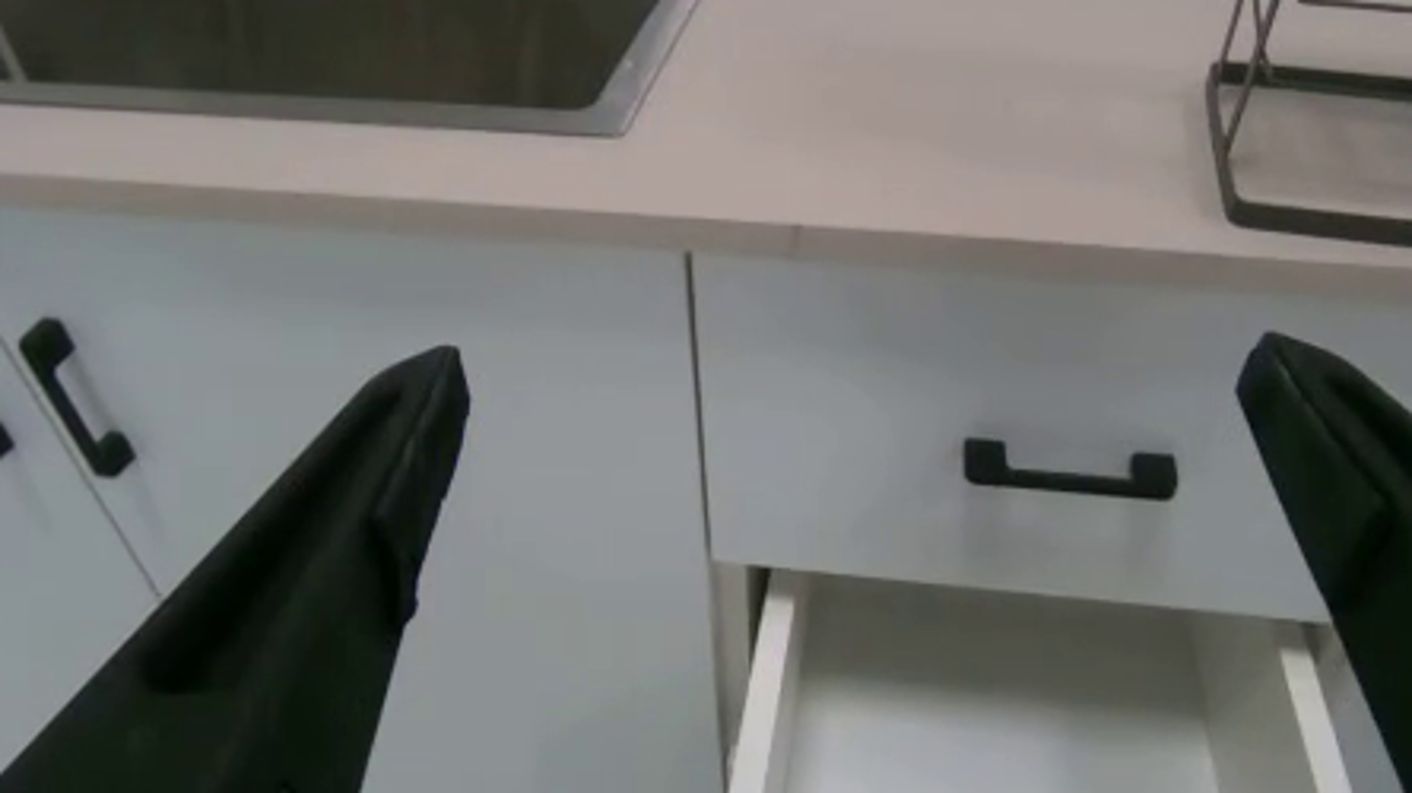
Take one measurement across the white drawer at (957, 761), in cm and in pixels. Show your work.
True size ≈ 31.9 cm
Edges: (734, 761), (1340, 761)
Size in pixels = 1340 − 734 = 606 px
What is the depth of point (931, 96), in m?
0.511
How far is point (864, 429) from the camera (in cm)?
50.3
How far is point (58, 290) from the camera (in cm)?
50.8
